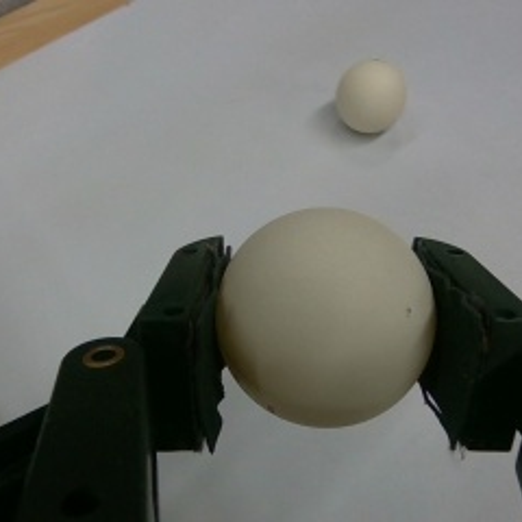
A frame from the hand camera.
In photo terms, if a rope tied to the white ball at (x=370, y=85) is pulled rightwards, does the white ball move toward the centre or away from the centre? away from the centre
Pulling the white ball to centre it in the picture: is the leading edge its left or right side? left
